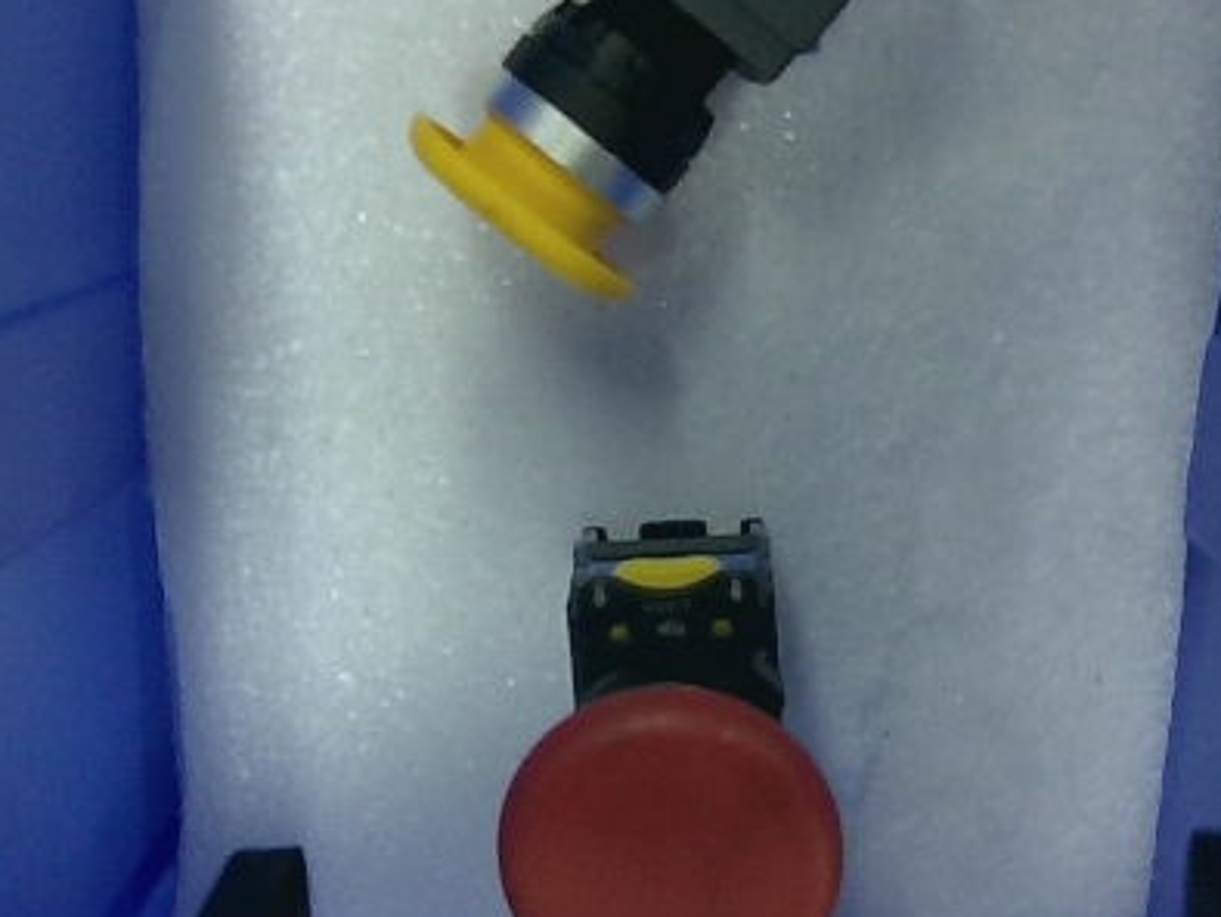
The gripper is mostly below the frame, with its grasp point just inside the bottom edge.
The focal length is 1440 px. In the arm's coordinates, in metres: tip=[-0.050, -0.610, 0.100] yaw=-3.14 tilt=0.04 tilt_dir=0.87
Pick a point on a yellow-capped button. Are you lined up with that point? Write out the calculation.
Yellow-capped button: pixel (677, 82)
Spot straight below the gripper: (736, 880)
Gap right in the image ≈ -0.006 m
Gap up in the image ≈ 0.090 m
Image right, in the arm's axes = (cos(yaw), sin(yaw)) = (cos(-3.14), sin(-3.14)) = (-1.000, -0.002)
Image up, in the arm's axes = (-sin(yaw), cos(yaw)) = (0.002, -1.000)
Move = gap right * image right + gap up * image up = -0.006 * (-1.000, -0.002) + 0.090 * (0.002, -1.000) = (0.006, -0.090) m
Target = tip + move = (-0.050, -0.610) + (0.006, -0.090) = (-0.044, -0.700) m
Length of the move = sqrt(0.006^2 + (-0.090)^2) = 0.090 m
Lined up (within 0.02 m)? 0.090 >= 0.02, so no
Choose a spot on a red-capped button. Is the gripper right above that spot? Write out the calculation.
Red-capped button: pixel (670, 865)
Spot straight below the gripper: (736, 880)
Gap right in the image ≈ -0.008 m
Gap up in the image ≈ 0.004 m
Image right, in the arm's axes = (cos(yaw), sin(yaw)) = (cos(-3.14), sin(-3.14)) = (-1.000, -0.002)
Image up, in the arm's axes = (-sin(yaw), cos(yaw)) = (0.002, -1.000)
Move = gap right * image right + gap up * image up = -0.008 * (-1.000, -0.002) + 0.004 * (0.002, -1.000) = (0.008, -0.004) m
Target = tip + move = (-0.050, -0.610) + (0.008, -0.004) = (-0.042, -0.614) m
Length of the move = sqrt(0.008^2 + (-0.004)^2) = 0.009 m
Lined up (within 0.02 m)? 0.009 < 0.02, so yes
